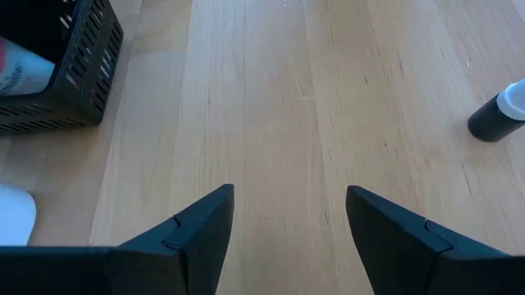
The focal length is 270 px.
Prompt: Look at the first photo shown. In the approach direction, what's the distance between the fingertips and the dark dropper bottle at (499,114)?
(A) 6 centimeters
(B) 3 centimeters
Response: (B) 3 centimeters

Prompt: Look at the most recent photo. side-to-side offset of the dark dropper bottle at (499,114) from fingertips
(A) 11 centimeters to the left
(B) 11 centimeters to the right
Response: (B) 11 centimeters to the right

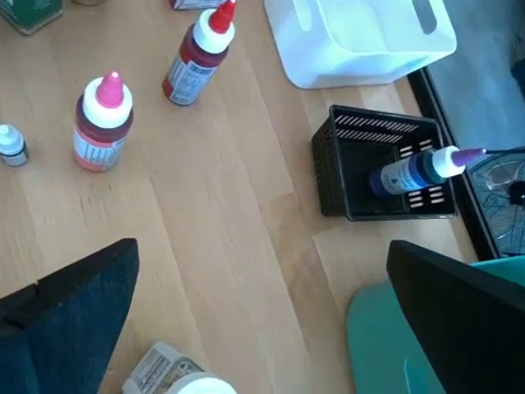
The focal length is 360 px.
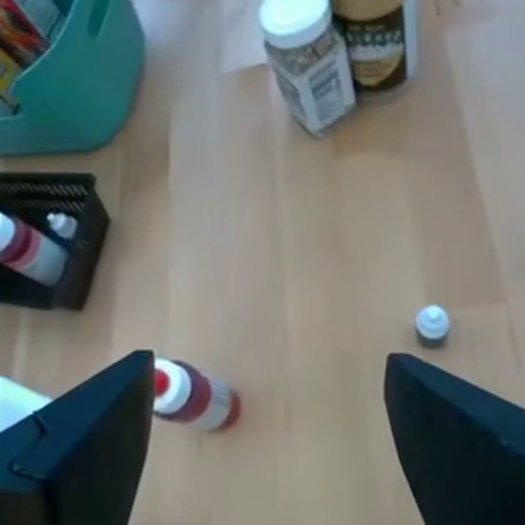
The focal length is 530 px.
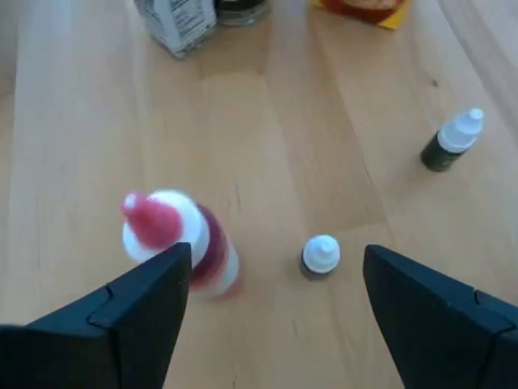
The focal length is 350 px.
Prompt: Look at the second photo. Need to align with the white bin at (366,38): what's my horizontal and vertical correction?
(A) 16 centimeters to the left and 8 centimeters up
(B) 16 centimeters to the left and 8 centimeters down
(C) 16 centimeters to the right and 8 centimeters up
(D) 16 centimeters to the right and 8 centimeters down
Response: (C) 16 centimeters to the right and 8 centimeters up

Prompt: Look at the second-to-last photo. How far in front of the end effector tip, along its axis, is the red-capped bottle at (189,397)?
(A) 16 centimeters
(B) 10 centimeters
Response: (A) 16 centimeters

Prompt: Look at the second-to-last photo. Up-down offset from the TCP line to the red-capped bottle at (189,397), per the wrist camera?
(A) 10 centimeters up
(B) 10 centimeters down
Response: (B) 10 centimeters down

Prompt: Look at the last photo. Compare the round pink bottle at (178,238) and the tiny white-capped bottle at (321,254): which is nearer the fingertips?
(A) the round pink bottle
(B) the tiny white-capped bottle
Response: (A) the round pink bottle

